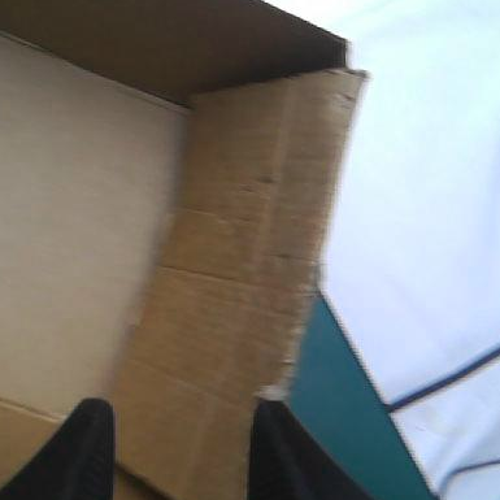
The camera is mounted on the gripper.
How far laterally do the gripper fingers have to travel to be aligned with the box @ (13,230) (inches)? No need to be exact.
From here, 3 in to the left.
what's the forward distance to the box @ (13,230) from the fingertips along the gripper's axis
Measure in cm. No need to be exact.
Something like 19 cm.
